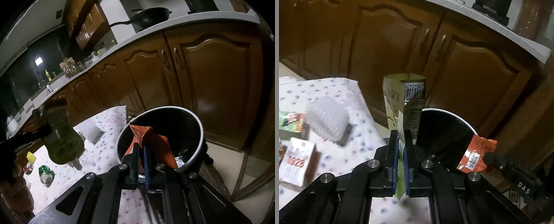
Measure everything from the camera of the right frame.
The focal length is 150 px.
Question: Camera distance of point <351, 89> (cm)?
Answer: 38.7 cm.

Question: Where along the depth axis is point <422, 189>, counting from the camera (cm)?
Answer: 7.2 cm.

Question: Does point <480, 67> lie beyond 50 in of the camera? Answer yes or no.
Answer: No.

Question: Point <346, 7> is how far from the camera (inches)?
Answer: 22.3 in.

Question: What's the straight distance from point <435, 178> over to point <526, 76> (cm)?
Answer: 67.1 cm.

